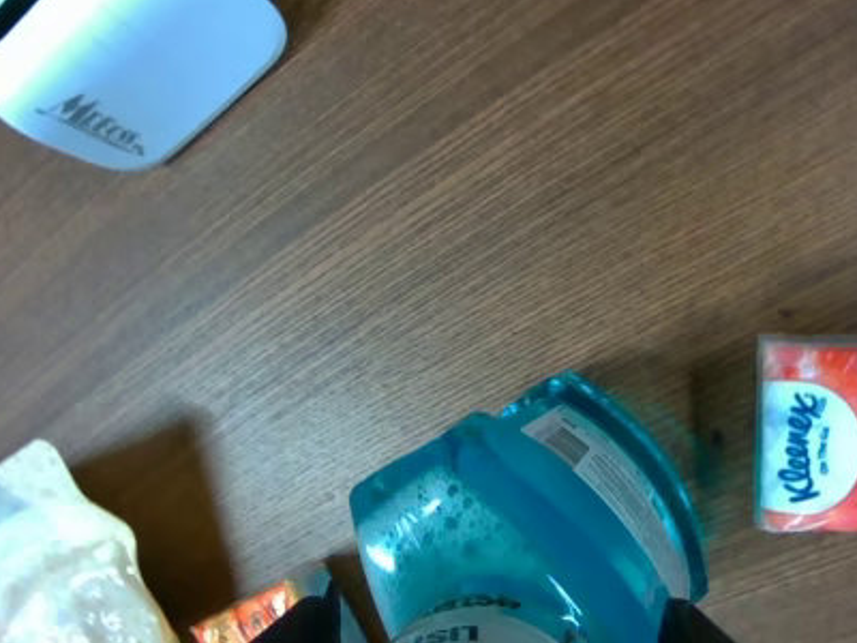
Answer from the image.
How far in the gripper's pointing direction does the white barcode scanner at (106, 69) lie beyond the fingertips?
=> Something like 16.4 cm.
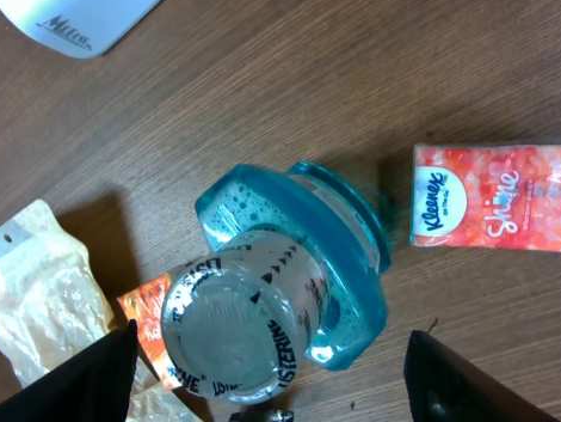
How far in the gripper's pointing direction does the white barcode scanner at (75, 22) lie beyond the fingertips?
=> Something like 19.7 cm.
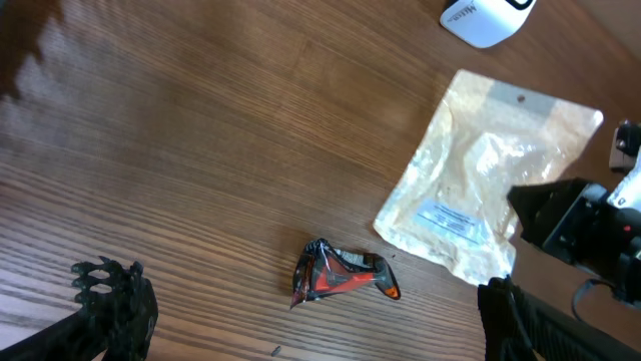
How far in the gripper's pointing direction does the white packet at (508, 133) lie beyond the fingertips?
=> Something like 26.6 cm.
